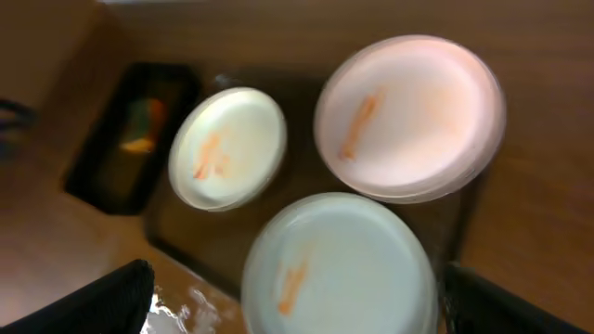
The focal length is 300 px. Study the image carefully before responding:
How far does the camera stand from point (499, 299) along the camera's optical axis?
0.225 feet

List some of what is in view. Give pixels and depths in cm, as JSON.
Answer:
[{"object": "black tray", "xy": [102, 176], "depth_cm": 57.2}]

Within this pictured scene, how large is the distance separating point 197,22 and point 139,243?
1.531 feet

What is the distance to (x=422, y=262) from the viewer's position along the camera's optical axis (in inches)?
11.22

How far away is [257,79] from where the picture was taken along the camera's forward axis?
49.4 centimetres

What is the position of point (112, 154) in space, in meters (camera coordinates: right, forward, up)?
(-0.355, 0.585, 0.022)

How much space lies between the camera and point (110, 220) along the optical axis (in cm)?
51.2

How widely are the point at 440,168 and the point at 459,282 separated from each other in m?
0.250

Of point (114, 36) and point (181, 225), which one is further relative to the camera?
point (114, 36)

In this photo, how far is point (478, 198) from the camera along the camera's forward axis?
293 mm

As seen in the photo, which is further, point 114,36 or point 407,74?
point 114,36

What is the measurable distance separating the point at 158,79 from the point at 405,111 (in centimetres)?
48.3

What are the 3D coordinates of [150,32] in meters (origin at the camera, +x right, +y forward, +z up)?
(-0.347, 0.722, 0.324)

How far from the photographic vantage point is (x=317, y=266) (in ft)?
1.079

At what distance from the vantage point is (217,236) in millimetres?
406

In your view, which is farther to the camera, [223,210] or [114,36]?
[114,36]

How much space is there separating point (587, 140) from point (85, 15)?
1106 mm

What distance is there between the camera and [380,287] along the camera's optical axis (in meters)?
0.294
